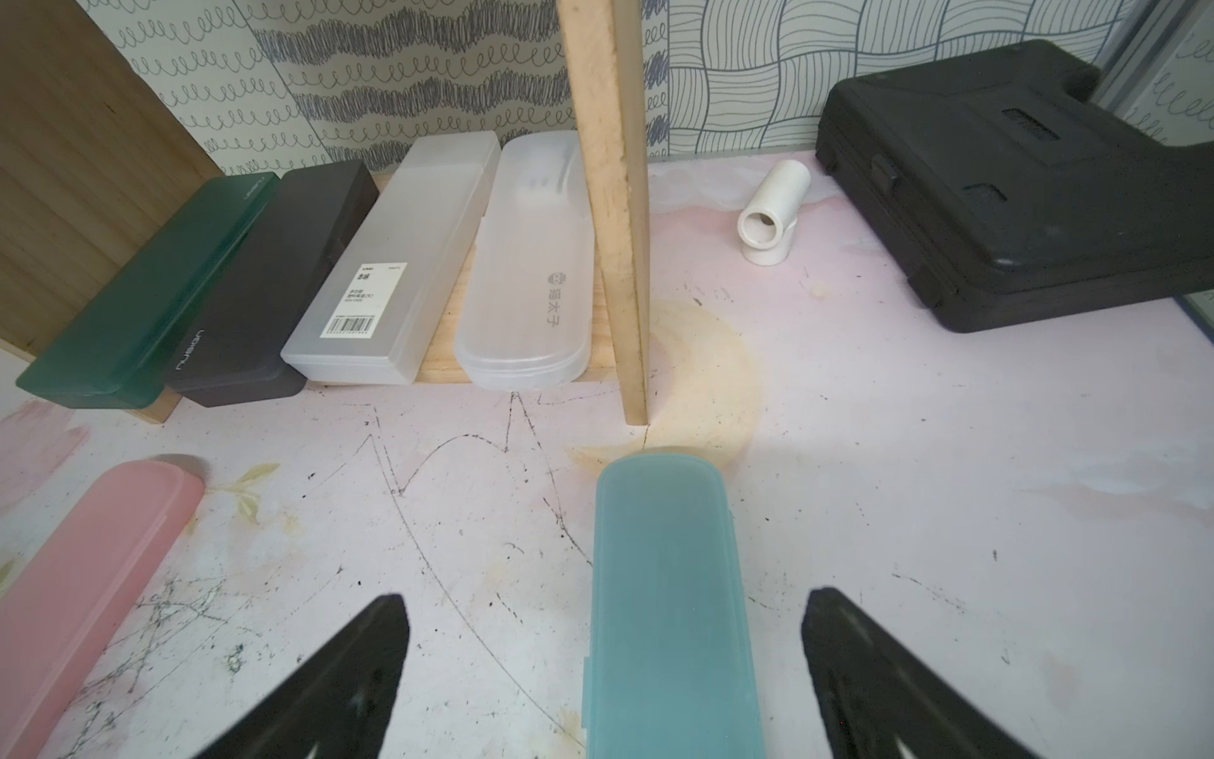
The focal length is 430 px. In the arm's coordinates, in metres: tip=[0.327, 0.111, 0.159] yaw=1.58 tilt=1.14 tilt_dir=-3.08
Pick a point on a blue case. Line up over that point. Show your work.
Blue case: pixel (668, 681)
Spot straight below the gripper: (637, 676)
Gap right in the image: about 0.014 m
Gap up in the image: about -0.002 m
Image right, in the arm's axes = (cos(yaw), sin(yaw)) = (cos(1.58), sin(1.58)) = (-0.009, 1.000)
Image up, in the arm's axes = (-sin(yaw), cos(yaw)) = (-1.000, -0.009)
Move = gap right * image right + gap up * image up = 0.014 * (-0.009, 1.000) + (-0.002) * (-1.000, -0.009) = (0.002, 0.014) m
Target = tip + move = (0.327, 0.111) + (0.002, 0.014) = (0.329, 0.125) m
Length of the move = sqrt(0.002^2 + 0.014^2) = 0.014 m
Lined up before the move (within 0.02 m)? 0.014 < 0.02, so yes
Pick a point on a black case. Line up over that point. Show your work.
Black case: pixel (1030, 209)
Spot straight below the gripper: (637, 676)
Gap right in the image: about 0.251 m
Gap up in the image: about 0.214 m
Image right, in the arm's axes = (cos(yaw), sin(yaw)) = (cos(1.58), sin(1.58)) = (-0.009, 1.000)
Image up, in the arm's axes = (-sin(yaw), cos(yaw)) = (-1.000, -0.009)
Move = gap right * image right + gap up * image up = 0.251 * (-0.009, 1.000) + 0.214 * (-1.000, -0.009) = (-0.216, 0.249) m
Target = tip + move = (0.327, 0.111) + (-0.216, 0.249) = (0.111, 0.360) m
Length of the move = sqrt((-0.216)^2 + 0.249^2) = 0.330 m
Lined up before the move (within 0.02 m)? 0.330 >= 0.02, so no
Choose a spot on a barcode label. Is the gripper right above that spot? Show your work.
Barcode label: pixel (373, 286)
Spot straight below the gripper: (637, 676)
Gap right in the image: about -0.145 m
Gap up in the image: about 0.174 m
Image right, in the arm's axes = (cos(yaw), sin(yaw)) = (cos(1.58), sin(1.58)) = (-0.009, 1.000)
Image up, in the arm's axes = (-sin(yaw), cos(yaw)) = (-1.000, -0.009)
Move = gap right * image right + gap up * image up = -0.145 * (-0.009, 1.000) + 0.174 * (-1.000, -0.009) = (-0.173, -0.147) m
Target = tip + move = (0.327, 0.111) + (-0.173, -0.147) = (0.154, -0.036) m
Length of the move = sqrt((-0.173)^2 + (-0.147)^2) = 0.227 m
Lined up (within 0.02 m)? 0.227 >= 0.02, so no
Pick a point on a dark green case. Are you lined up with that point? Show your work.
Dark green case: pixel (103, 362)
Spot straight below the gripper: (637, 676)
Gap right in the image: about -0.306 m
Gap up in the image: about 0.139 m
Image right, in the arm's axes = (cos(yaw), sin(yaw)) = (cos(1.58), sin(1.58)) = (-0.009, 1.000)
Image up, in the arm's axes = (-sin(yaw), cos(yaw)) = (-1.000, -0.009)
Move = gap right * image right + gap up * image up = -0.306 * (-0.009, 1.000) + 0.139 * (-1.000, -0.009) = (-0.136, -0.307) m
Target = tip + move = (0.327, 0.111) + (-0.136, -0.307) = (0.191, -0.196) m
Length of the move = sqrt((-0.136)^2 + (-0.307)^2) = 0.336 m
Lined up (within 0.02 m)? 0.336 >= 0.02, so no
